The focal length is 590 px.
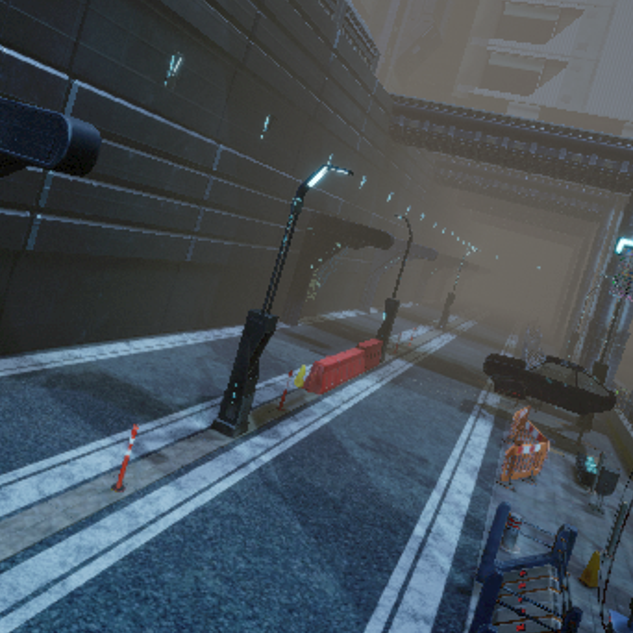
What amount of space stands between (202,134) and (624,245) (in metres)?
11.8

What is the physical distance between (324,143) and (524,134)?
1069 centimetres

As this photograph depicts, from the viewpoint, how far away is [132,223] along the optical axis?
47.2 feet

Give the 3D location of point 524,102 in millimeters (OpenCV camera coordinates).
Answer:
(23365, -24383, 65053)

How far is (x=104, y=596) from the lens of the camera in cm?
685

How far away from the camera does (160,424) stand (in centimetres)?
1158

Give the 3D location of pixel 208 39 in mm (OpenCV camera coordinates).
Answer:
(-2842, -7263, 14435)

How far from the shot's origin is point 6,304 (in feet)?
39.1

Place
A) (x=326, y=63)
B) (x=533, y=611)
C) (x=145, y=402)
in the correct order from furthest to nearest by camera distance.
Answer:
(x=326, y=63) → (x=145, y=402) → (x=533, y=611)

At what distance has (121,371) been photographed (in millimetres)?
13709

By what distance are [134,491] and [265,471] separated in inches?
108

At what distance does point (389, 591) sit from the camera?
8795mm

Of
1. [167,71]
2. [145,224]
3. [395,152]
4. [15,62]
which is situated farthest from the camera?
[395,152]

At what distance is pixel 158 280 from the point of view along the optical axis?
54.4 ft

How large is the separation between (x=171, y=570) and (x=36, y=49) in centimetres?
910

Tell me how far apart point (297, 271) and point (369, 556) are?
54.8ft

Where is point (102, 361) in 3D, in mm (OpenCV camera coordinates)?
(-5026, 966, 13913)

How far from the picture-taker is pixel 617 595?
35.9ft

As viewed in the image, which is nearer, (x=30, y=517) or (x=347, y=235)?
(x=30, y=517)

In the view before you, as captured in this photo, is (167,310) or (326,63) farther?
(326,63)

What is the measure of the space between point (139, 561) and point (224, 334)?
13.0m

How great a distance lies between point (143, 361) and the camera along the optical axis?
1484cm

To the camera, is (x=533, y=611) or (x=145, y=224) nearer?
(x=533, y=611)
